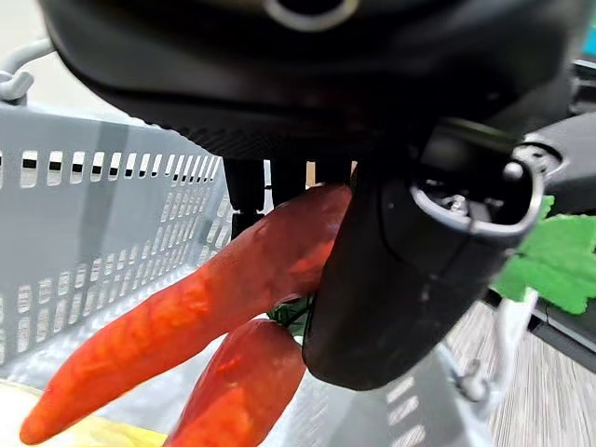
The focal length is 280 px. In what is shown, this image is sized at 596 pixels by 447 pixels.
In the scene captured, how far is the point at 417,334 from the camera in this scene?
70mm

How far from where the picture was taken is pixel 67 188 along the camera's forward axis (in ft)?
0.595

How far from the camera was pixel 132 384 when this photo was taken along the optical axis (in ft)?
0.322

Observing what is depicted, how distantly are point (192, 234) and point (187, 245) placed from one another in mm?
15

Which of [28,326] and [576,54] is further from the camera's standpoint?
[28,326]

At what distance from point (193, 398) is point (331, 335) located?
2.31 inches

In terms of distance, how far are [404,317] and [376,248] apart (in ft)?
0.063

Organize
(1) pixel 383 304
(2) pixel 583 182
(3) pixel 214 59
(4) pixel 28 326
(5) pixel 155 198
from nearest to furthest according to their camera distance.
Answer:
(3) pixel 214 59 < (1) pixel 383 304 < (2) pixel 583 182 < (4) pixel 28 326 < (5) pixel 155 198

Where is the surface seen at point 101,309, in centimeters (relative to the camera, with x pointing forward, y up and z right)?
(25.7, -6.7, -18.8)

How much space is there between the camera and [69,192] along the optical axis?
18.4 cm

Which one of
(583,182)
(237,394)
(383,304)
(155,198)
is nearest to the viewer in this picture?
(383,304)

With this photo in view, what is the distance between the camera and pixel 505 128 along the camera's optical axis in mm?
57

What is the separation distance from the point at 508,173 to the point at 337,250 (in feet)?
0.131

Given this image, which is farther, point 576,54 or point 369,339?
point 369,339

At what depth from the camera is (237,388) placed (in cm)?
9.4

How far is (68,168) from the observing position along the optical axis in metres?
0.175

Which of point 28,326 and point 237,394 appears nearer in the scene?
point 237,394

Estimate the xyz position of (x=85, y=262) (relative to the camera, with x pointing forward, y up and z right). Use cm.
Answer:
(22.1, -2.1, -17.4)

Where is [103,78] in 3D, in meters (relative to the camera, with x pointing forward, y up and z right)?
(0.052, 0.029, -0.038)

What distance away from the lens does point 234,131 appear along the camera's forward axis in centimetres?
6.3

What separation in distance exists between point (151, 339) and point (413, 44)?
4.13 inches

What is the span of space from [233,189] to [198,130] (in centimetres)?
6.1

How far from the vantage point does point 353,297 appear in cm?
7.1
